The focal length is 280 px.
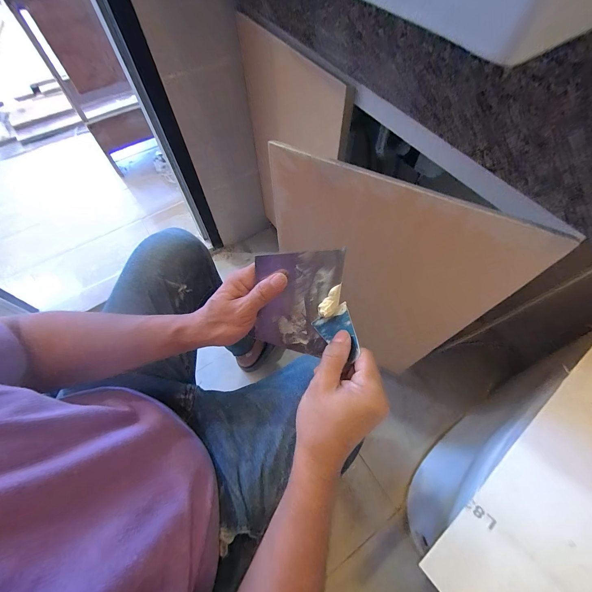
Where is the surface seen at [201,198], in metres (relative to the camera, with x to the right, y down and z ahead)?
(-0.322, -0.331, 0.939)

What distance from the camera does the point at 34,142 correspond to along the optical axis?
1.32 meters

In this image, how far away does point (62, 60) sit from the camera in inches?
34.89

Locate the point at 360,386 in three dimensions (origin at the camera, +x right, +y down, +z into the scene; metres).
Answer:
(0.061, 0.087, 0.266)

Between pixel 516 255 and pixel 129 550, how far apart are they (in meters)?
0.47

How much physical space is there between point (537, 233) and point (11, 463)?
0.50 metres

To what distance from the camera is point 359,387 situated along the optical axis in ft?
0.87

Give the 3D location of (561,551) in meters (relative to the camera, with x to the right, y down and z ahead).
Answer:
(0.278, 0.268, 0.290)

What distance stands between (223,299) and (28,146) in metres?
1.73

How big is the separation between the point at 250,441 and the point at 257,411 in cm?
4.3

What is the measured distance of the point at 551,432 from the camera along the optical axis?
361mm

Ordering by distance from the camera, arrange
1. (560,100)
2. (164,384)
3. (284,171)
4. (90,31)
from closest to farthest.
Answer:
1. (560,100)
2. (284,171)
3. (164,384)
4. (90,31)

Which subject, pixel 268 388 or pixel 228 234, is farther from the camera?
pixel 228 234

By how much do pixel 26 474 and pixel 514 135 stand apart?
49.0cm

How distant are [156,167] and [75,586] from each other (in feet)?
4.51

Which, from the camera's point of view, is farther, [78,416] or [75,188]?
[75,188]

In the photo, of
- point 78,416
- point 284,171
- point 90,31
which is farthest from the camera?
point 90,31

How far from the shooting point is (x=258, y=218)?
1.06m

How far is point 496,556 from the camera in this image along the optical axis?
30.0 centimetres

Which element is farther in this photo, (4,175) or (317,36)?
(4,175)

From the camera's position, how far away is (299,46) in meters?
0.46

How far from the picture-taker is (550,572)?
0.28 meters

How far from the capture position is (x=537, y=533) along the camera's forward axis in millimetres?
304
